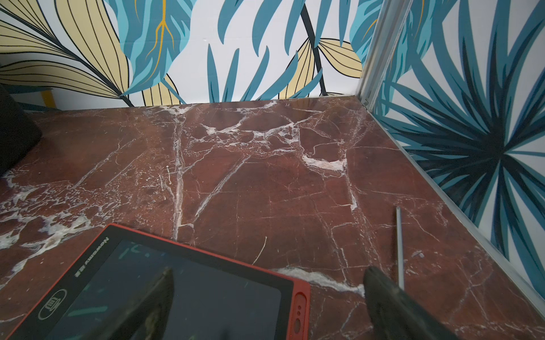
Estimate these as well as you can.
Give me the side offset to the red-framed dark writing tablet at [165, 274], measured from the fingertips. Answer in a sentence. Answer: The left/right gap between the gripper fingers and the red-framed dark writing tablet at [165, 274] measures 4.8 cm to the left.
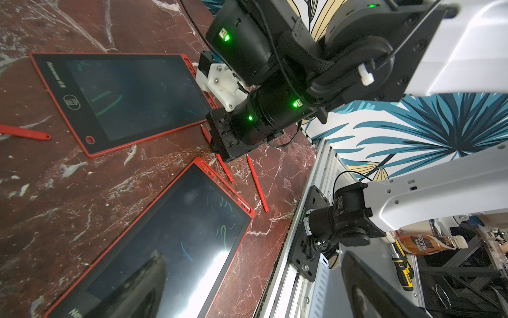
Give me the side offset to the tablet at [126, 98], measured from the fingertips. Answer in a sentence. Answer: The left/right gap between the gripper fingers and the tablet at [126, 98] measures 19.2 cm to the left.
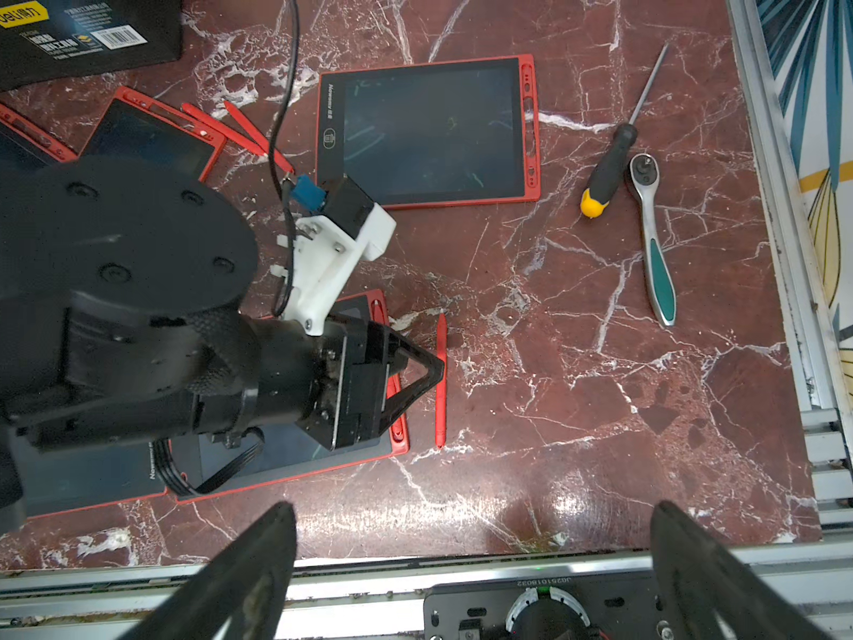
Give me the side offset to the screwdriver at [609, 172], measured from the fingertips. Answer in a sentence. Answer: The left/right gap between the gripper fingers and the screwdriver at [609, 172] measures 12.2 cm to the right.
